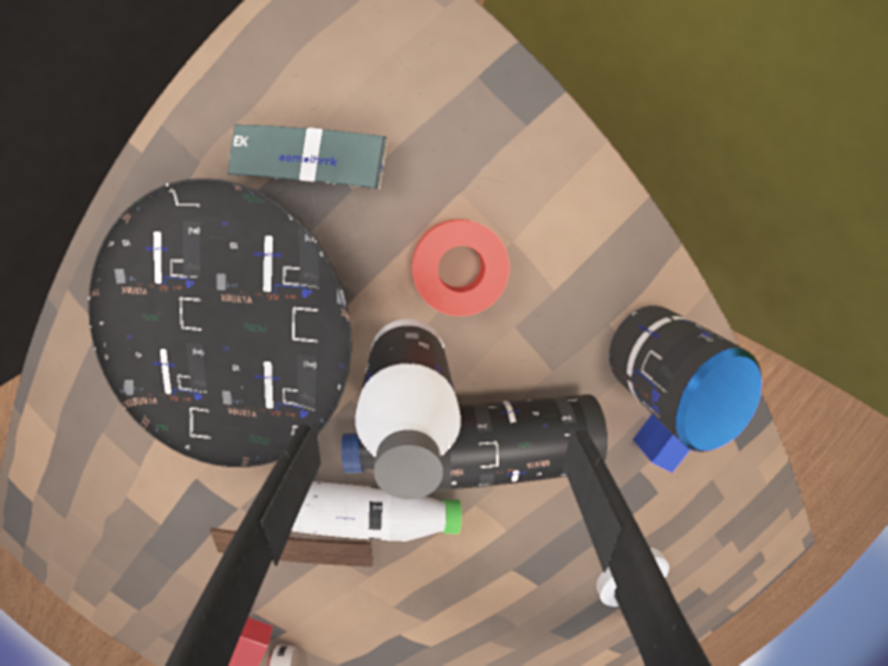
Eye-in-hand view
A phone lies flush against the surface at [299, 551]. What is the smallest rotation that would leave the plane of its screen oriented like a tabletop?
0 deg.

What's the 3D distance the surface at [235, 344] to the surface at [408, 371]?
16.0 cm.

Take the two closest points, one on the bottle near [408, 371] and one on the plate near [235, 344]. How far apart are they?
1.2 cm.

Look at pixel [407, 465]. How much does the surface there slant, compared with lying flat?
0 deg.

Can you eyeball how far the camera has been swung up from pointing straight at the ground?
19 deg.

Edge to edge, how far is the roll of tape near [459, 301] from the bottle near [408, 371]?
1.6 cm.

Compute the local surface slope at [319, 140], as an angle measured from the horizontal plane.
0 deg.

